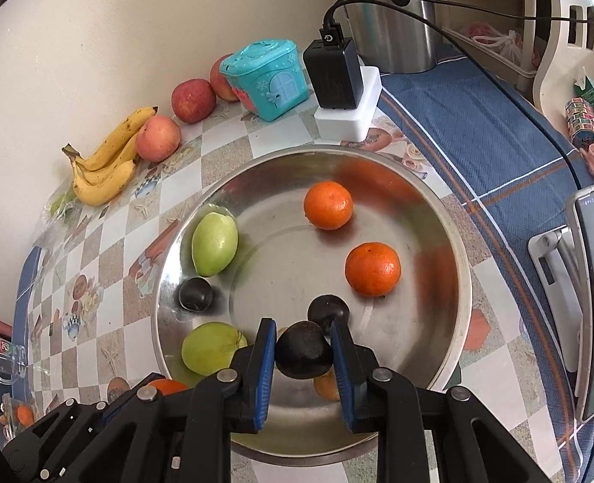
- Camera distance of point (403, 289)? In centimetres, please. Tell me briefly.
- Roughly 16.5cm from the viewpoint.
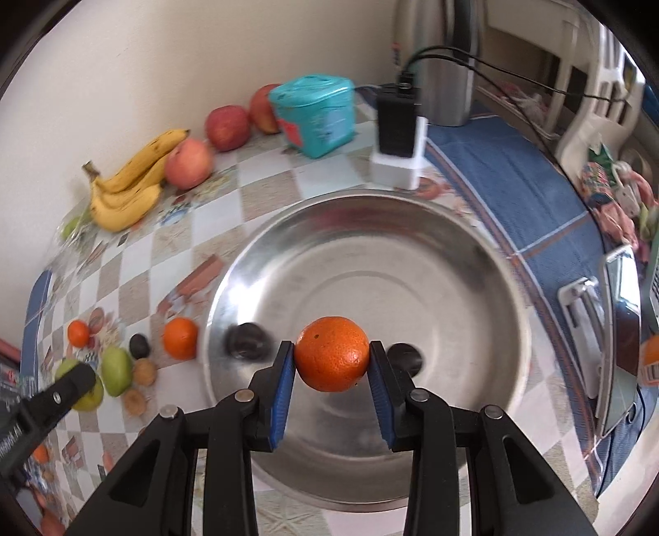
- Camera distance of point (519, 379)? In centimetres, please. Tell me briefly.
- Roughly 11.6cm from the viewpoint.
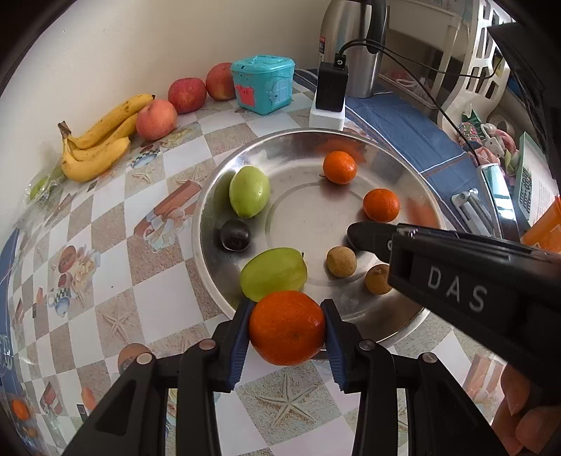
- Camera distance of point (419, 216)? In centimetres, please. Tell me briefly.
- Roughly 18.8cm from the viewpoint.
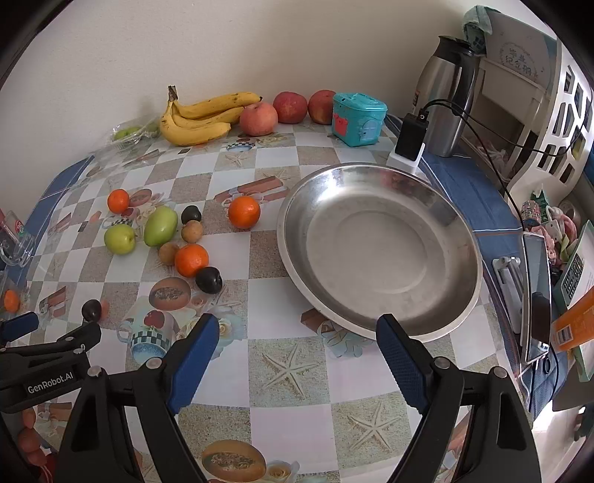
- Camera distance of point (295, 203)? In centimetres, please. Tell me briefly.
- Roughly 24.2cm from the viewpoint.
